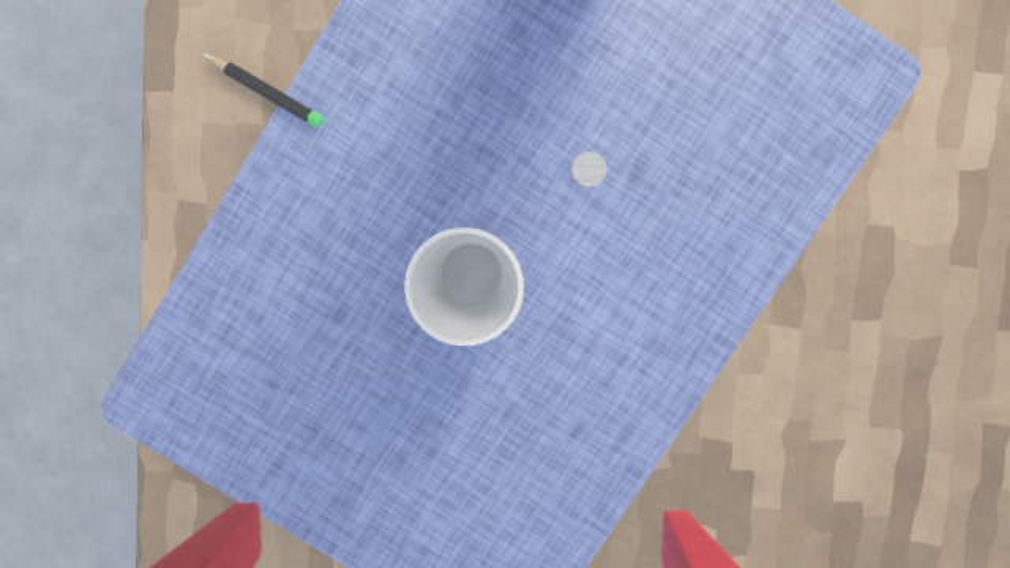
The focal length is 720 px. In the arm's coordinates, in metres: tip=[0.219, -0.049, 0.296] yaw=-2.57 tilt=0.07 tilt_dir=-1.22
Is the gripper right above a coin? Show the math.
Coin: at (589, 169)
Going straight down, the gripper lands at: (493, 298)
Gap right in the picture ~ 0.065 m
Gap up in the picture ~ 0.089 m
Picture right, in the arm's axes = (cos(yaw), sin(yaw)) = (cos(-2.57), sin(-2.57)) = (-0.841, -0.541)
Picture up, in the arm's axes = (-sin(yaw), cos(yaw)) = (0.541, -0.841)
Move = gap right * picture right + gap up * picture up = 0.065 * (-0.841, -0.541) + 0.089 * (0.541, -0.841) = (-0.007, -0.110) m
New position = tip + move = (0.219, -0.049) + (-0.007, -0.110) = (0.212, -0.159) m
Length of the move = sqrt((-0.007)**2 + (-0.110)**2) = 0.110 m
Lined up (within 0.02 m)? 0.110 >= 0.02, so no
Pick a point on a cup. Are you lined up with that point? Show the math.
Cup: at (464, 286)
Going straight down, the gripper lands at: (493, 298)
Gap right in the picture ~ -0.021 m
Gap up in the picture ~ 0.006 m
Picture right, in the arm's axes = (cos(yaw), sin(yaw)) = (cos(-2.57), sin(-2.57)) = (-0.841, -0.541)
Picture up, in the arm's axes = (-sin(yaw), cos(yaw)) = (0.541, -0.841)
Move = gap right * picture right + gap up * picture up = -0.021 * (-0.841, -0.541) + 0.006 * (0.541, -0.841) = (0.021, 0.006) m
New position = tip + move = (0.219, -0.049) + (0.021, 0.006) = (0.240, -0.043) m
Length of the move = sqrt(0.021**2 + 0.006**2) = 0.022 m
Lined up (within 0.02 m)? 0.022 >= 0.02, so no
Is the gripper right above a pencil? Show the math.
Pencil: at (267, 92)
Going straight down, the gripper lands at: (493, 298)
Gap right in the picture ~ -0.154 m
Gap up in the picture ~ 0.138 m
Picture right, in the arm's axes = (cos(yaw), sin(yaw)) = (cos(-2.57), sin(-2.57)) = (-0.841, -0.541)
Picture up, in the arm's axes = (-sin(yaw), cos(yaw)) = (0.541, -0.841)
Move = gap right * picture right + gap up * picture up = -0.154 * (-0.841, -0.541) + 0.138 * (0.541, -0.841) = (0.204, -0.033) m
New position = tip + move = (0.219, -0.049) + (0.204, -0.033) = (0.423, -0.082) m
Length of the move = sqrt(0.204**2 + (-0.033)**2) = 0.207 m
Lined up (within 0.02 m)? 0.207 >= 0.02, so no
